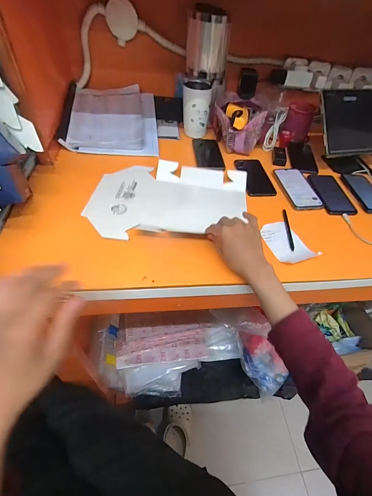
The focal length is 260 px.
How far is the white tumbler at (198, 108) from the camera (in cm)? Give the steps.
Edge pixels: (196, 78), (196, 139)
Actual size parallel to the image plane ≈ 17.6 cm
Size in pixels = 139 − 78 = 61 px
Distance = focal length × actual size / size in pixels = 260 × 17.6 / 61 = 75.0 cm
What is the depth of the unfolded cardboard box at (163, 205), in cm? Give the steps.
Edge pixels: (81, 214), (246, 200)
Actual size parallel to the image plane ≈ 37.4 cm
Size in pixels = √((246 − 81)² + (214 − 200)²) = 166 px
Distance = focal length × actual size / size in pixels = 260 × 37.4 / 166 = 58.6 cm
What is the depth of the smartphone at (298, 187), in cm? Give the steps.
Edge pixels: (274, 170), (323, 207)
Actual size parallel to the image plane ≈ 15.9 cm
Size in pixels = √((323 − 274)² + (207 − 170)²) = 61 px
Distance = focal length × actual size / size in pixels = 260 × 15.9 / 61 = 67.8 cm
